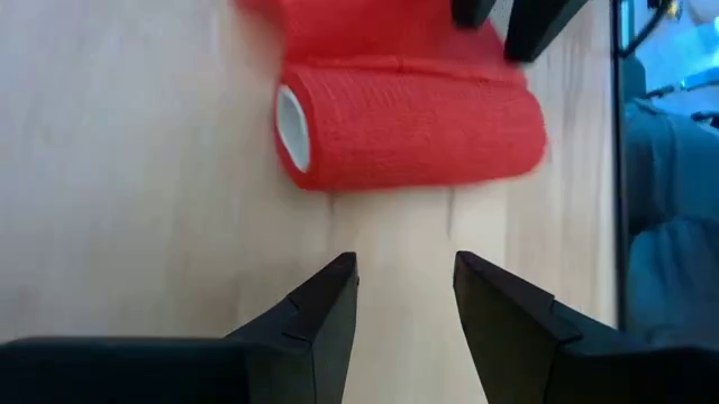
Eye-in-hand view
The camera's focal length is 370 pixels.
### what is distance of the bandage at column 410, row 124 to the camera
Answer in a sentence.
The range from the camera to the bandage at column 410, row 124 is 0.107 meters.

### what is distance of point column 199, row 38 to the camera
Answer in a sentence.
The range from the camera to point column 199, row 38 is 0.102 meters.

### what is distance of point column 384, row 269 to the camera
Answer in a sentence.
The range from the camera to point column 384, row 269 is 0.127 meters.

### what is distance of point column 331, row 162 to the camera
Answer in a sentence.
The range from the camera to point column 331, row 162 is 0.097 meters.

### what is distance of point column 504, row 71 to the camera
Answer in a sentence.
The range from the camera to point column 504, row 71 is 0.141 meters.

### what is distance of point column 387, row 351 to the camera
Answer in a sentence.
The range from the camera to point column 387, row 351 is 0.125 meters.

